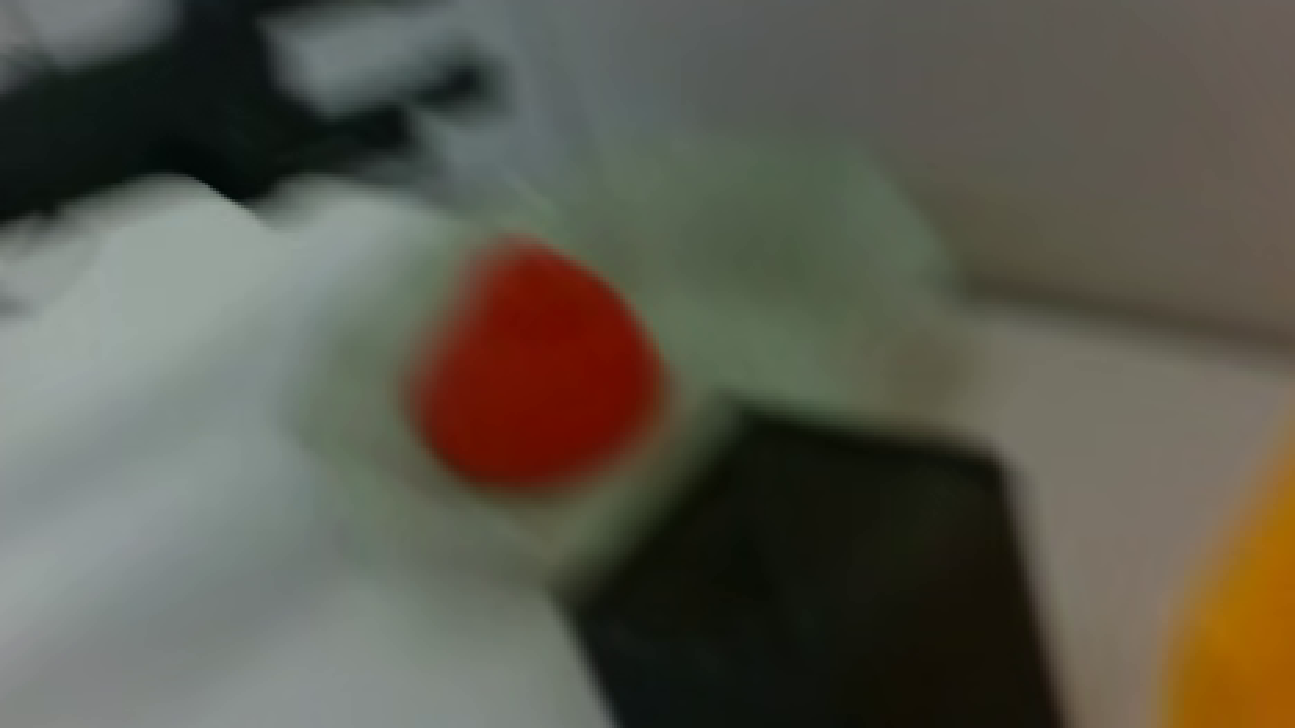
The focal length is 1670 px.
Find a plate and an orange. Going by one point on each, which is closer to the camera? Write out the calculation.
Plate: pixel (809, 244), depth ≈ 59.6 cm
Orange: pixel (532, 361), depth ≈ 53.5 cm
Compare the depths: 53.5 < 59.6
Closer: orange
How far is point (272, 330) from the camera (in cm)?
74.6
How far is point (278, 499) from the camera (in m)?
0.63
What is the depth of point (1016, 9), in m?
0.50
